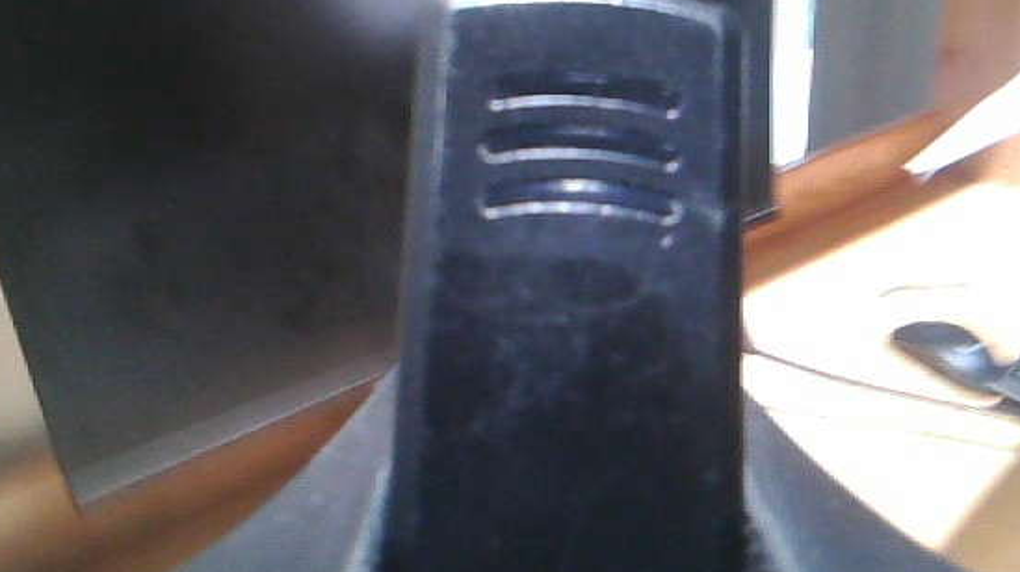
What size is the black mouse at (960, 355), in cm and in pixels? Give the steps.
True span: about 9.0 cm
Opposite edges: (908, 325), (999, 378)
Span in pixels = sqrt((999 - 908)^2 + (378 - 325)^2) = 105 px
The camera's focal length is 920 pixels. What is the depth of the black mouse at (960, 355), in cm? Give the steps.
Distance from the camera = focal length * true span / span in pixels = 920 * 9.0 / 105 = 78.9 cm
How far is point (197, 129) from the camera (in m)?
0.46
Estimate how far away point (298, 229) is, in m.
0.51
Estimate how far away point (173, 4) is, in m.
0.44
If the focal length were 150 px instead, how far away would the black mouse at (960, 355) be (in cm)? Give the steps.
Distance from the camera = focal length * true span / span in pixels = 150 * 9.0 / 105 = 12.9 cm
